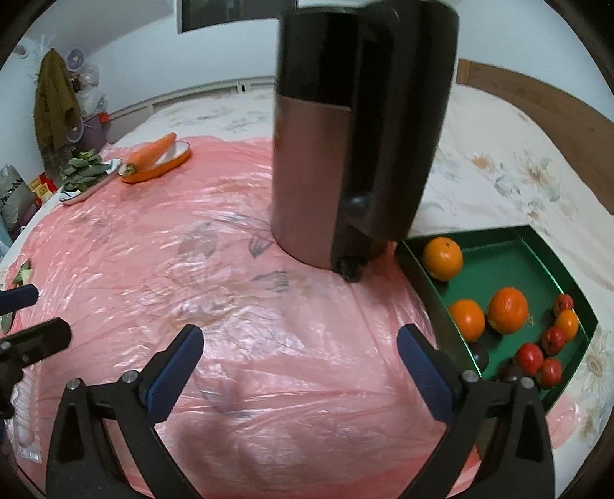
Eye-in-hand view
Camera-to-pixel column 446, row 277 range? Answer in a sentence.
The camera is separated from pixel column 446, row 277 by 0.198 m.

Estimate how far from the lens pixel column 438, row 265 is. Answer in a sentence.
From the lens, pixel column 438, row 265 is about 0.198 m away.

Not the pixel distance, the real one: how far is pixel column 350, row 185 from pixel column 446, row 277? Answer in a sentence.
distance from pixel column 350, row 185 to pixel column 446, row 277 is roughly 0.131 m

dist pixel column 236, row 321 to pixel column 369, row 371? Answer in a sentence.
Pixel column 236, row 321 and pixel column 369, row 371 sit about 0.106 m from each other.

